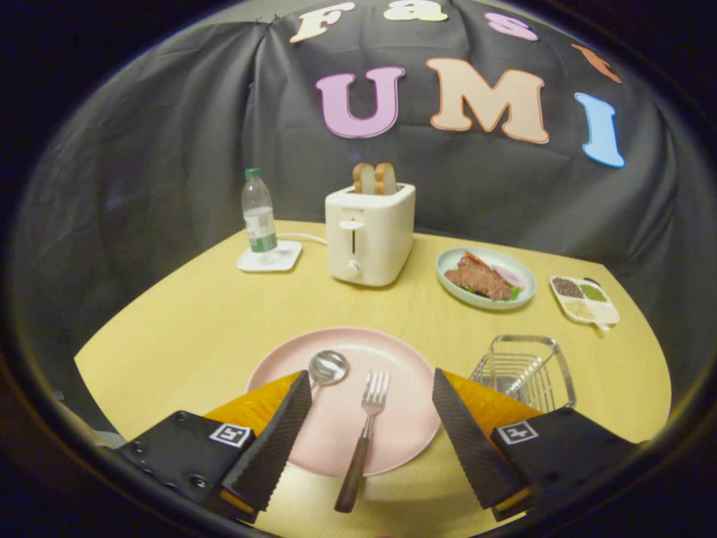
So how far away from us is the surface at (481, 450) in this picture? Tell me briefly.
The depth is 5.4 centimeters.

How far apart are the spoon near (328, 367) and the surface at (433, 329) in real space, point to point? Tell me briefly.
Around 17.1 centimeters.

How far into the scene is the fork near (364, 430), counting from the camera? Tell me briefly.
The camera is 20.5 centimeters from the fork near (364, 430).

Which is closer: the pink plate near (394, 351), the surface at (217, 284)? Tell me briefly.
The nearer one is the pink plate near (394, 351).

Does the camera see the spoon near (328, 367) at a greater distance than the white toaster near (369, 232)?
Nope.

